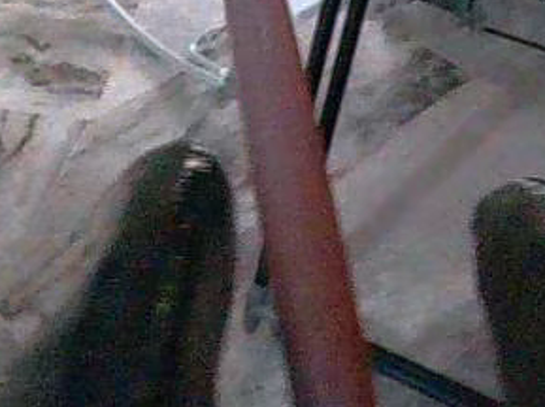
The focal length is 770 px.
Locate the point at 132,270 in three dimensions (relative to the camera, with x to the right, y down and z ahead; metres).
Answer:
(-0.013, 0.006, 0.072)

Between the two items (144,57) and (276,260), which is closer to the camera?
(276,260)

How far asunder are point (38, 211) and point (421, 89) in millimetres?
572

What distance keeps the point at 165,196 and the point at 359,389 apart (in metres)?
0.030

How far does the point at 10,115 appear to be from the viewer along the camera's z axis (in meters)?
1.090

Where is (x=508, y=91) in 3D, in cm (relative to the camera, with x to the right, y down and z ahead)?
(35.3, -16.8, 112.7)

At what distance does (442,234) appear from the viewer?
0.960 meters

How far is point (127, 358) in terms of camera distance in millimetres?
63

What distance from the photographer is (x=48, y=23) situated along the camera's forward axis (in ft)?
4.004

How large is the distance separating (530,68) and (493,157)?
0.205 metres

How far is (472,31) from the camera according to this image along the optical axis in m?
1.211

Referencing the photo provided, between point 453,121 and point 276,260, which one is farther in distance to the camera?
point 453,121

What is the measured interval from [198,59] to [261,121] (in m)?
1.073

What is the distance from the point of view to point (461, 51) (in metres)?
1.182

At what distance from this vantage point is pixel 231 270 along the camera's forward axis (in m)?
0.094

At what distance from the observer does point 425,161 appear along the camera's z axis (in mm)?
1038

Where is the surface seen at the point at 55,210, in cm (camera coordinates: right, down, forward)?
(-27.7, 0.9, 98.5)

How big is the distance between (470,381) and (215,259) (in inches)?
31.97

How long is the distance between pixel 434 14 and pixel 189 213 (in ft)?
4.040

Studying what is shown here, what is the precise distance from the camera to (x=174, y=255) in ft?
0.249
